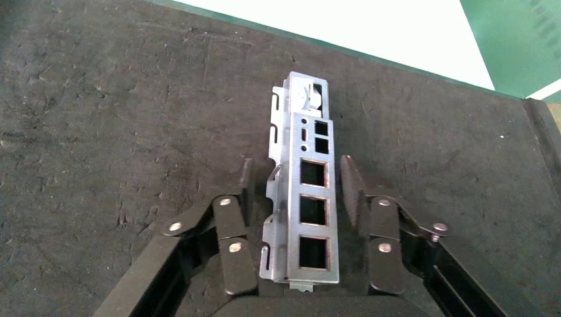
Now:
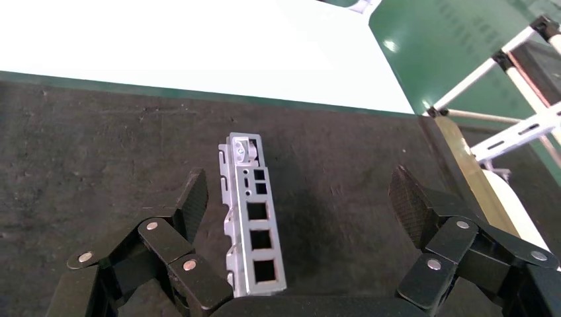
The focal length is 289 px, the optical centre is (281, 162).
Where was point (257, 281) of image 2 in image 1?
[300, 264]
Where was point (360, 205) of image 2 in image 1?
[440, 194]
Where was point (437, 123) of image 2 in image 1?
[550, 110]
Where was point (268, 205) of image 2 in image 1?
[328, 168]
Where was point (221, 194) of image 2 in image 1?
[269, 147]
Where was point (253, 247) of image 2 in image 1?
[302, 219]
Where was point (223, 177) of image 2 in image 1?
[273, 127]
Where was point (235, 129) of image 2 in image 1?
[296, 71]
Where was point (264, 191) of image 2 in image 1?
[325, 150]
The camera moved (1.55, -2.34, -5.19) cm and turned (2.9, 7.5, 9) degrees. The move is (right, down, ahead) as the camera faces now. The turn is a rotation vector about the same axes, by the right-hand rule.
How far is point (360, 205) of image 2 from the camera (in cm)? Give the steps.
Match in image 1: (440, 194)
Lens distortion: small
With the camera's turn undone = (440, 194) rotated by (-2.9, -7.5, -9) degrees = (398, 185)
Parallax in x = 398 - 360 = 38 px
Pixels from centre = 398 - 281 = 117 px
Depth = (focal length * move right - pixels from centre * move ahead) / parallax = (289 * 1.55 - 117 * (-5.19)) / 38 = (447.95 - (-607.23)) / 38 = 1055.18 / 38 = 27.8 cm
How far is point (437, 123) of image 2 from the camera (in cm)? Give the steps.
Match in image 1: (550, 110)
Lens distortion: small
With the camera's turn undone = (550, 110) rotated by (-2.9, -7.5, -9) degrees = (476, 95)
Parallax in x = 476 - 437 = 39 px
Pixels from centre = 476 - 281 = 195 px
Depth = (focal length * move right - pixels from centre * move ahead) / parallax = (289 * 1.55 - 195 * (-5.19)) / 39 = (447.95 - (-1012.05)) / 39 = 1460 / 39 = 37.4 cm
